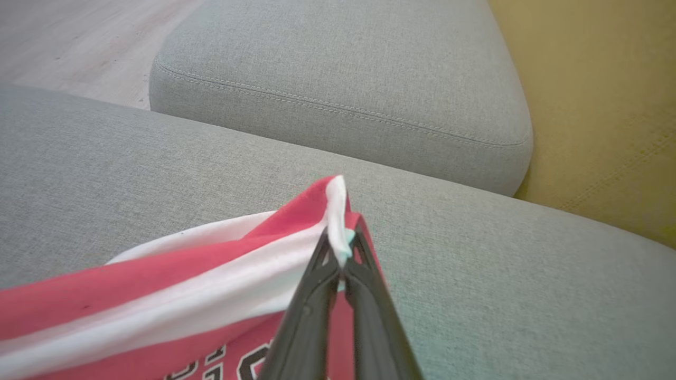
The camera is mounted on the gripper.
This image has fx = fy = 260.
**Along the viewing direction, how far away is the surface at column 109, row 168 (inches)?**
7.4 inches

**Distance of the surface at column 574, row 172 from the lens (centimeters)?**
33.4 centimeters

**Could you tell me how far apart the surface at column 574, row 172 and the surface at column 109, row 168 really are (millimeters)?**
501 millimeters

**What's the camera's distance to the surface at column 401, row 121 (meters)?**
0.326 meters

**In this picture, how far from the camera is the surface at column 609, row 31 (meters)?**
0.306 meters

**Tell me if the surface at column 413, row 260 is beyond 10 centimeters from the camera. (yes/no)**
Yes

